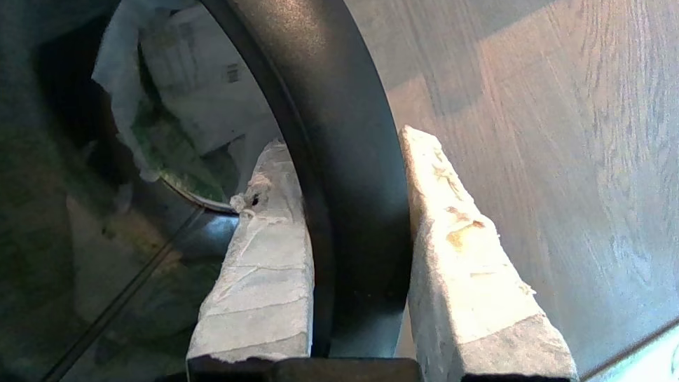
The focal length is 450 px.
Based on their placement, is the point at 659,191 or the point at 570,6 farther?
the point at 659,191

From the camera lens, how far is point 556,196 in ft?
2.879

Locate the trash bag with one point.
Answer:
(180,90)

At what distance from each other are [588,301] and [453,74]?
60.8 centimetres

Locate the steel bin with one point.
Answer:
[312, 55]

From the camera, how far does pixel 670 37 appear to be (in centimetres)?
82.9

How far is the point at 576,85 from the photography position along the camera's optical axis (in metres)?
0.800

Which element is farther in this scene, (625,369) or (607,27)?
(625,369)

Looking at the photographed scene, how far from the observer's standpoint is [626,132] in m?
0.878

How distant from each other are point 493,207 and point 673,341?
0.583 m

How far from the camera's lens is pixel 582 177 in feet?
2.891

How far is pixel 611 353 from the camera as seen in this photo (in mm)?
1088

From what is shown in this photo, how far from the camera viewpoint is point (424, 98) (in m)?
0.734

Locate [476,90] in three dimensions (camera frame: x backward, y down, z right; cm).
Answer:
(-75.5, -16.6, 22.6)

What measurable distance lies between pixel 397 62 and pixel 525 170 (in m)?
0.327

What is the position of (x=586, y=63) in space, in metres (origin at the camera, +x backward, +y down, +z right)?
(-0.791, -0.221, 0.424)

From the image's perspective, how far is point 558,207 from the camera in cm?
88.8

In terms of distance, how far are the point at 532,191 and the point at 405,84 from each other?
33.8 cm
